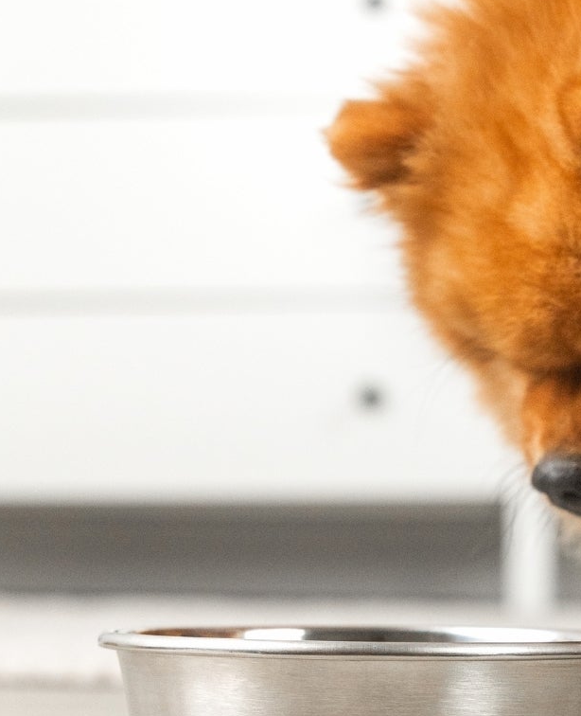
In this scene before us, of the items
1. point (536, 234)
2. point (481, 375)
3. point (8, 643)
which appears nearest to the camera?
point (536, 234)

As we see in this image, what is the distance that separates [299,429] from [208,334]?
0.26 m

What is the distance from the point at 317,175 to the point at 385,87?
7.14 ft

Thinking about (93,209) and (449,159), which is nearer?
(449,159)

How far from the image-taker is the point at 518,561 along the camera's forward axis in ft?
11.3

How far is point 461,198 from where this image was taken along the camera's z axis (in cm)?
122

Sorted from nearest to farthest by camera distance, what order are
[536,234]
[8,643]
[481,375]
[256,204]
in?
1. [536,234]
2. [481,375]
3. [8,643]
4. [256,204]

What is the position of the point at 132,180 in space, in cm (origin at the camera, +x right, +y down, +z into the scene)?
(-31, -34, 359)

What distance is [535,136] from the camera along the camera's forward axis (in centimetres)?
116

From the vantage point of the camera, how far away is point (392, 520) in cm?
407

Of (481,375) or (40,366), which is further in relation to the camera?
(40,366)

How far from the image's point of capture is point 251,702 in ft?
3.29

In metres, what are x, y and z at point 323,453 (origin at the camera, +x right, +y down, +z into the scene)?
(0.06, 0.18, 3.49)

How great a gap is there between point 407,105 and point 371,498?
2.21 meters

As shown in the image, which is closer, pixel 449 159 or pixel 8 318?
pixel 449 159

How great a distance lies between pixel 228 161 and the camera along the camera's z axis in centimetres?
357

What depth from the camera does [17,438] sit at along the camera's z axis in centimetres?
358

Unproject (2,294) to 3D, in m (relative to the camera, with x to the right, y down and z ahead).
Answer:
(-0.56, -0.12, 3.61)

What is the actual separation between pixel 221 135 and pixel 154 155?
0.14m

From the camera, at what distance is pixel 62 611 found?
3.14m

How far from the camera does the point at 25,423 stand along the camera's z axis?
357 centimetres

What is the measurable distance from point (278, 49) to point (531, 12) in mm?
2379

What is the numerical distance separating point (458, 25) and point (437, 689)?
500 millimetres
